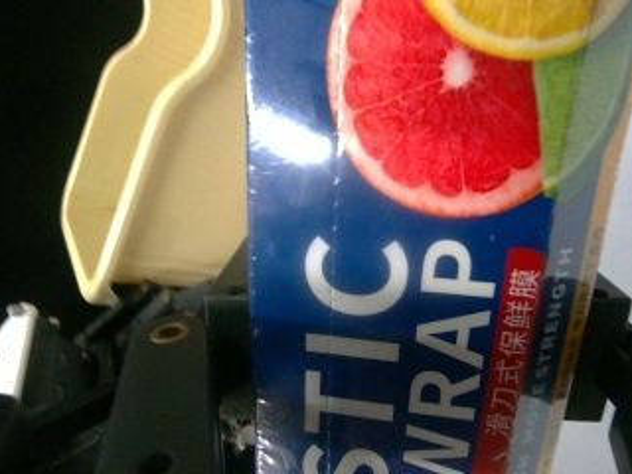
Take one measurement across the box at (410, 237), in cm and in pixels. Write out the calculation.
True size: about 5.1 cm
Opposite edges: (249, 237), (601, 237)
Size in pixels = 601 - 249 = 352 px
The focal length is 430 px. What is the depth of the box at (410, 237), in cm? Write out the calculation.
Depth = focal length * true size / size in pixels = 430 * 5.1 / 352 = 6.2 cm
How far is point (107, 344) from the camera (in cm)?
27.3
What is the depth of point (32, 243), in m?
0.915
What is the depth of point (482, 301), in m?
0.063
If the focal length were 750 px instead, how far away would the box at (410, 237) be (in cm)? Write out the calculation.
Depth = focal length * true size / size in pixels = 750 * 5.1 / 352 = 10.9 cm
